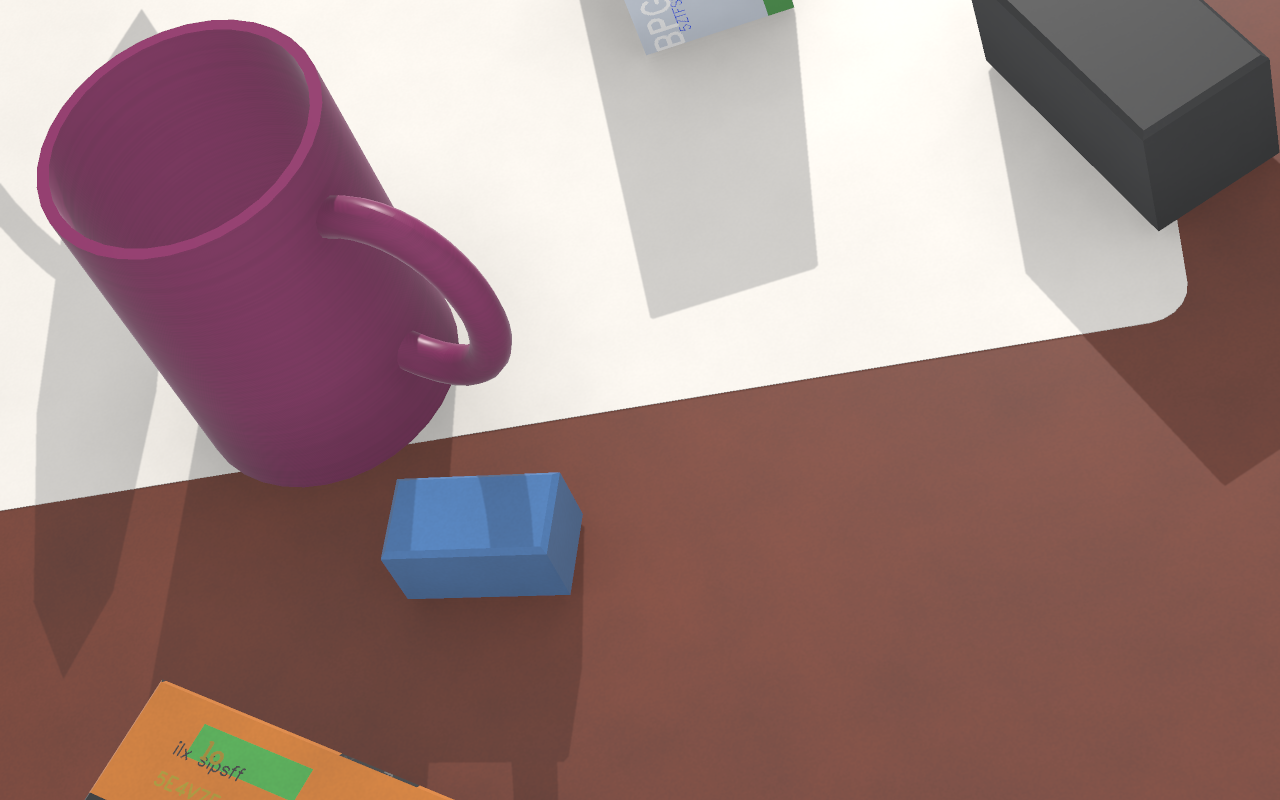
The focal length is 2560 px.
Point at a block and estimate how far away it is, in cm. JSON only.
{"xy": [483, 536], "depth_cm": 59.0}
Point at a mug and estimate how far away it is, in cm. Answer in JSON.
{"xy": [279, 280], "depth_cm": 57.9}
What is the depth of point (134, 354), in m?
0.68
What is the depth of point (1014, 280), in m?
0.62
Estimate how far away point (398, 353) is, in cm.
62.0
